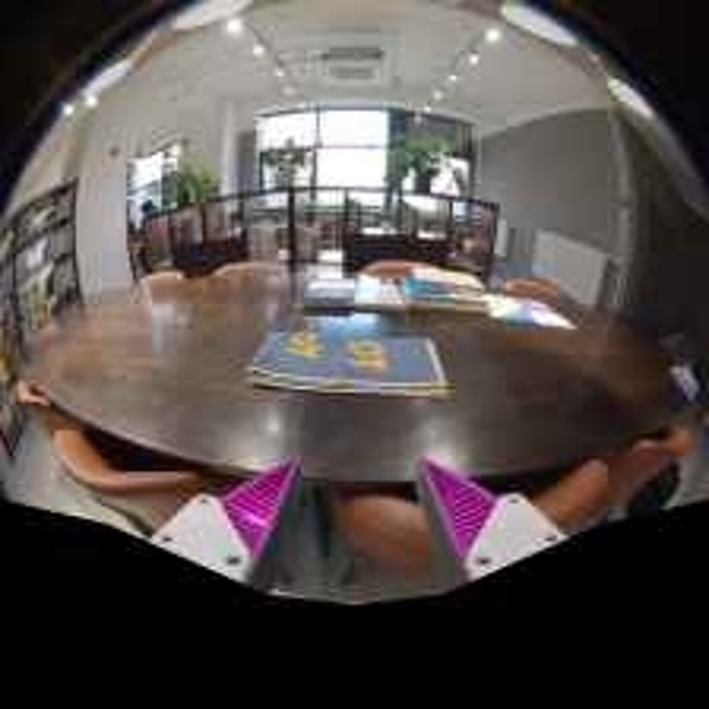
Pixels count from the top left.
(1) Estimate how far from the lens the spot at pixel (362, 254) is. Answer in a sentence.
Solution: From the viewpoint of this photo, the spot at pixel (362, 254) is 183.0 centimetres away.
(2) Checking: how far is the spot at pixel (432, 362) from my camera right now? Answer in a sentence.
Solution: Looking through the camera, the spot at pixel (432, 362) is about 55.3 centimetres away.
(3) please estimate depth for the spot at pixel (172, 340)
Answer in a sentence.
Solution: In camera coordinates, the spot at pixel (172, 340) has a depth of 62.6 centimetres.
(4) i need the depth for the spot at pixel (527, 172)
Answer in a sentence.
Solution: In camera coordinates, the spot at pixel (527, 172) has a depth of 295.2 centimetres.
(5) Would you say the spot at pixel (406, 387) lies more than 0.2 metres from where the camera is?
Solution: yes
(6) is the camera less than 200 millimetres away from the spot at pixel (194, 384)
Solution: no
